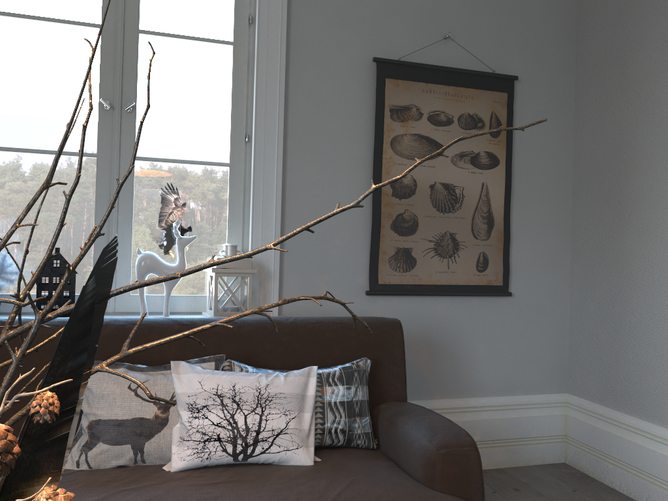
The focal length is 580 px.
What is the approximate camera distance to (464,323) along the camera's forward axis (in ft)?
9.62

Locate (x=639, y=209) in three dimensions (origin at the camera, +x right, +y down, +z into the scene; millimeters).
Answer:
(1414, -174, 2677)

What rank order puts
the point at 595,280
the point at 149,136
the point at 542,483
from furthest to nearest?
the point at 595,280
the point at 542,483
the point at 149,136

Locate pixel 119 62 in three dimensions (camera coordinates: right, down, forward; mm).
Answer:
(-927, -796, 2496)

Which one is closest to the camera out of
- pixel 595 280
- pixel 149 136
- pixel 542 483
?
pixel 149 136

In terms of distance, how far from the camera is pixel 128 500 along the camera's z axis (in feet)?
4.68

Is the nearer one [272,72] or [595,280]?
[272,72]

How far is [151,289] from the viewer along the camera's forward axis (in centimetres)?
255

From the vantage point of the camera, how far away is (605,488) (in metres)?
2.72

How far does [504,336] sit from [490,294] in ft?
0.84

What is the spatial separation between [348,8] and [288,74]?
0.45m

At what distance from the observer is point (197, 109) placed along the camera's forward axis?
103 inches

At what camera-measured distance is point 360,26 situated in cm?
278

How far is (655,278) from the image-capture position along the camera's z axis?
2.58 meters

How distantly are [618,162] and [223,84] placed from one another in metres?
1.92

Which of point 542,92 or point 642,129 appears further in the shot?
point 542,92

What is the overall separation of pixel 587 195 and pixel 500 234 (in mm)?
518

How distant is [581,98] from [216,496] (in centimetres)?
269

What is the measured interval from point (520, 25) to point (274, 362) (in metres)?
2.21

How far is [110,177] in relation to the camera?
2.49 meters

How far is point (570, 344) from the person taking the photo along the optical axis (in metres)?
3.10

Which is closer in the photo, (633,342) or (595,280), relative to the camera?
(633,342)

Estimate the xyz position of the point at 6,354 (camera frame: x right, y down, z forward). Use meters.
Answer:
(-1.01, 0.33, 1.79)
